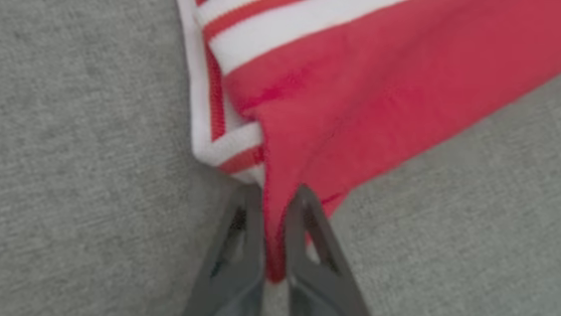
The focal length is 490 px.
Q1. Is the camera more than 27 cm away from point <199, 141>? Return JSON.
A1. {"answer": false}

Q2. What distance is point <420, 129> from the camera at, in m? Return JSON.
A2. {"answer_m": 0.140}

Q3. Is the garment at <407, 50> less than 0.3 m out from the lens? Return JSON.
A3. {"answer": true}

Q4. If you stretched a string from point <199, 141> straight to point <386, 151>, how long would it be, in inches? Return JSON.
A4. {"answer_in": 2.1}

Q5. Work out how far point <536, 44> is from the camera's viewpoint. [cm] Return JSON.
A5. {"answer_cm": 16.4}

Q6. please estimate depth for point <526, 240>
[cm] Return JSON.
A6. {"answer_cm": 14.7}

